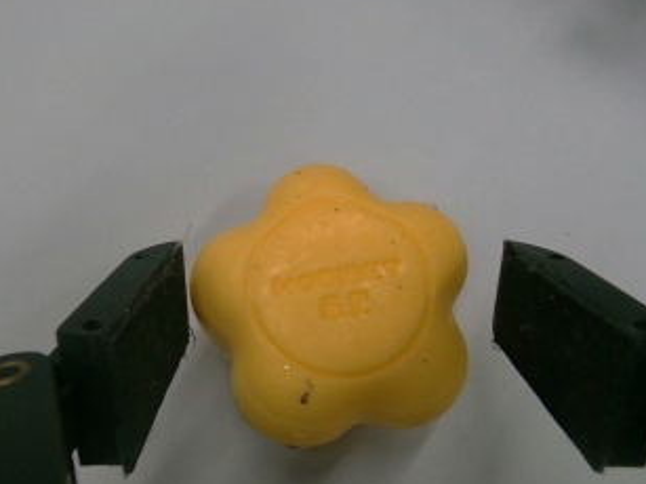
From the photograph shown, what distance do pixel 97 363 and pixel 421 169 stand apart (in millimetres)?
115

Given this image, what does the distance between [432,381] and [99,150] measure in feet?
0.398

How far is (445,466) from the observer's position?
0.385 feet

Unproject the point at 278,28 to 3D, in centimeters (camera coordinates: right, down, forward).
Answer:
(-1.7, -7.9, 16.8)

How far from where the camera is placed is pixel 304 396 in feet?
0.292

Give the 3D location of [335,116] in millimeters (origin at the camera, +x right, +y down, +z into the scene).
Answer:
(4, -42, 155)

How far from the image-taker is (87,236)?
5.20 inches

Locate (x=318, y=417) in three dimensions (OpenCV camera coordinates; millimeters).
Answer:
(-1, 35, 90)

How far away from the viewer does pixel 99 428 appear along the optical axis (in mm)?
65

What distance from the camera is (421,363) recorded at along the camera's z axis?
0.094 meters

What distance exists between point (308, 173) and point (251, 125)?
1.97 inches

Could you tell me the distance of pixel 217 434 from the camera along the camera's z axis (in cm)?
11.5

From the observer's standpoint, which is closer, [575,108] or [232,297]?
[232,297]

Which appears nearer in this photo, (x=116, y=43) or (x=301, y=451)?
(x=301, y=451)

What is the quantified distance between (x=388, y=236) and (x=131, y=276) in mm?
54

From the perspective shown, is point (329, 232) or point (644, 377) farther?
point (329, 232)

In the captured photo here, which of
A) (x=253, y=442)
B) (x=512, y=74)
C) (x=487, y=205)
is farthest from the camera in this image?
(x=512, y=74)

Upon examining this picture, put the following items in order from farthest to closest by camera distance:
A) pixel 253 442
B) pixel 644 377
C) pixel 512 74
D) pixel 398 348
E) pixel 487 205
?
pixel 512 74, pixel 487 205, pixel 253 442, pixel 398 348, pixel 644 377

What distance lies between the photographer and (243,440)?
11.5cm

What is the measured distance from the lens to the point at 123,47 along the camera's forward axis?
160mm

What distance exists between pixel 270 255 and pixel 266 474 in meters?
0.057

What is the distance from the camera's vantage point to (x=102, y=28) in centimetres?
16.3

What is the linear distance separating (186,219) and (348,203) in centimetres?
5.7
